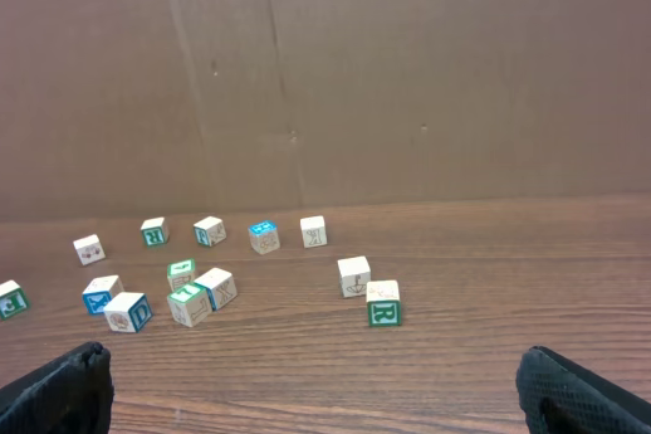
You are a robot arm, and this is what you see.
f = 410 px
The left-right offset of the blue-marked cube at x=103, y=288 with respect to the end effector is 9.8 inches to the left.
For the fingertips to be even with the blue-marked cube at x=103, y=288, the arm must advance 12.0 inches.
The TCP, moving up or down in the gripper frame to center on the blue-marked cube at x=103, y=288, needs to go 7.5 inches down.
